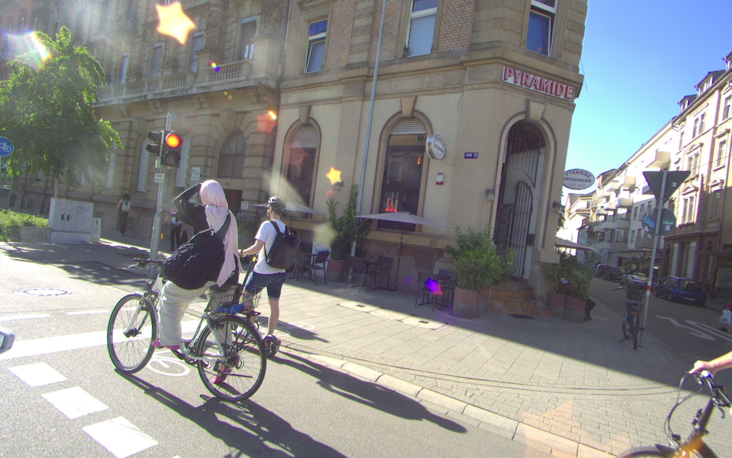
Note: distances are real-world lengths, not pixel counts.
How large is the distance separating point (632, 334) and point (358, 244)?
7.12m

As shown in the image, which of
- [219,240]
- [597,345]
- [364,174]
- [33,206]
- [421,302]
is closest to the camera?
[219,240]

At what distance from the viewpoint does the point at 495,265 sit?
28.0ft

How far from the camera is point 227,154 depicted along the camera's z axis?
51.9 feet

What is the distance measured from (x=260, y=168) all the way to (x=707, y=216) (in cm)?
3191

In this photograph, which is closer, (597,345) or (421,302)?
(597,345)

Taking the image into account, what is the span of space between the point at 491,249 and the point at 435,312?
2.30 m

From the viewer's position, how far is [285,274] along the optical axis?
193 inches

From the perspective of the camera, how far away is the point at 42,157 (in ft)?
42.8

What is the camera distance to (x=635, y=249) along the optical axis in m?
44.6

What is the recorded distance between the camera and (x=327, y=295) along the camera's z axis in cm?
888

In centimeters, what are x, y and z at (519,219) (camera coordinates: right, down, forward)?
(453, -57, 1124)

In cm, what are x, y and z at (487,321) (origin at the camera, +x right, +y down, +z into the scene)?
(262, 172, 820)

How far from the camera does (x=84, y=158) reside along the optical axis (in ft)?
43.6

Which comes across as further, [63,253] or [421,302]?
[63,253]

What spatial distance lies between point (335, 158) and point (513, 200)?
5.80m

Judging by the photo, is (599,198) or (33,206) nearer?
(33,206)

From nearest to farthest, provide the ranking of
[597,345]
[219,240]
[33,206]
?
[219,240]
[597,345]
[33,206]

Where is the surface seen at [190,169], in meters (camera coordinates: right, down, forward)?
(-7.86, -2.98, 16.65)

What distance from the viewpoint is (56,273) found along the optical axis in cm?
790

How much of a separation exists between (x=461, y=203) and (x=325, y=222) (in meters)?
4.60

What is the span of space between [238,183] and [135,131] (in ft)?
28.6

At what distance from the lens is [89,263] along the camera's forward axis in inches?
374
